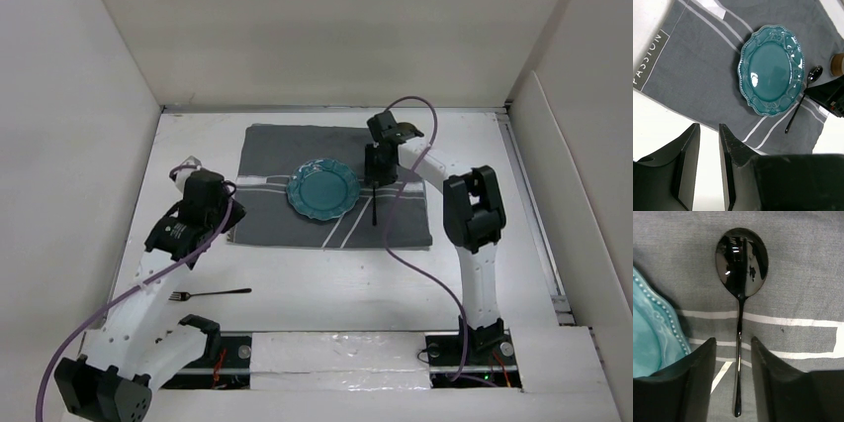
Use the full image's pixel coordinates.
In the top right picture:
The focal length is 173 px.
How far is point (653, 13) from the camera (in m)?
0.274
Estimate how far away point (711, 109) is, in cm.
34.8
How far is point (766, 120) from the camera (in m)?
0.423
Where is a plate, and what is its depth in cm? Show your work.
Pixel: (772, 70)
Edge pixels: (771, 25), (771, 116)
Size in pixels = 116 − 25 = 91 px
Physical size ≈ 20.2 cm
Distance from the camera = focal length × physical size ÷ size in pixels = 173 × 20.2 ÷ 91 = 38.4 cm
